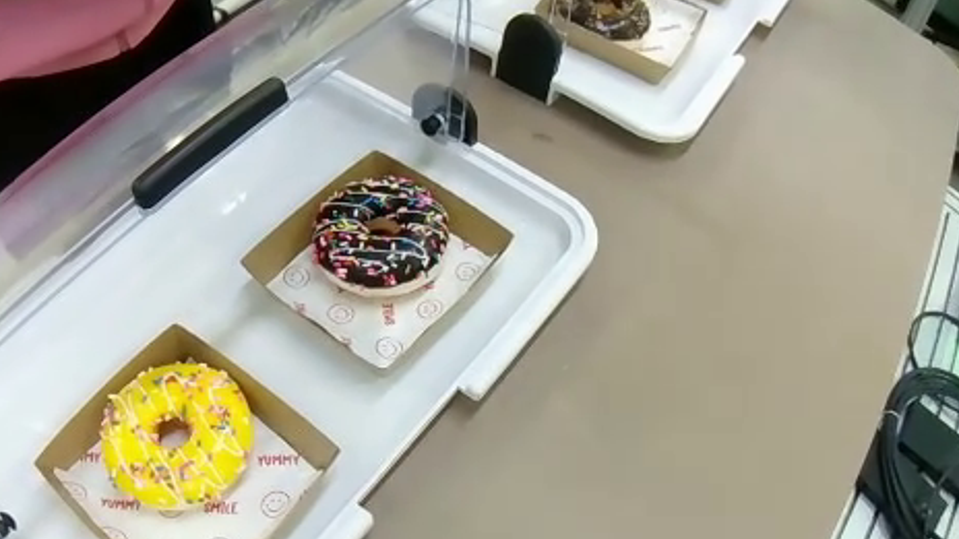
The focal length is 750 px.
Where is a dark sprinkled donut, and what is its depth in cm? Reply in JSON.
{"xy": [381, 228], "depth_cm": 50.8}
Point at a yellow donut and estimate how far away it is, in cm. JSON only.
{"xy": [187, 476], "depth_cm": 42.0}
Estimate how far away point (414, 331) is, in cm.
50.1
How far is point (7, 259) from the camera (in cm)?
31.1
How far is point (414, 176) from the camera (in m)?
0.536
